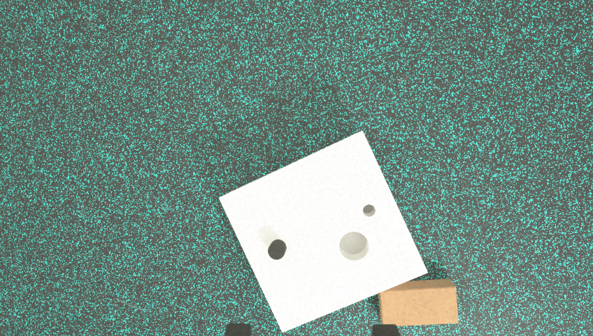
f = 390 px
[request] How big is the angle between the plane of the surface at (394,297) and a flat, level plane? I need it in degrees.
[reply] 0 deg.
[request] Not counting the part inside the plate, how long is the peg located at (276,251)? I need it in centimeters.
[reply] 1 centimetre.
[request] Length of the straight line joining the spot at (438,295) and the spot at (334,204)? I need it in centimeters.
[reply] 13 centimetres.
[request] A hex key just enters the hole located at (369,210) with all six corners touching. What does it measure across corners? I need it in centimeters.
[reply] 1 centimetre.
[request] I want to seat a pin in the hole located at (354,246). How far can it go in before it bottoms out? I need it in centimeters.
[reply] 2 centimetres.
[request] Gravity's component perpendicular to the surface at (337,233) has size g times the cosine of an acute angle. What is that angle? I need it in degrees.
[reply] 0 deg.
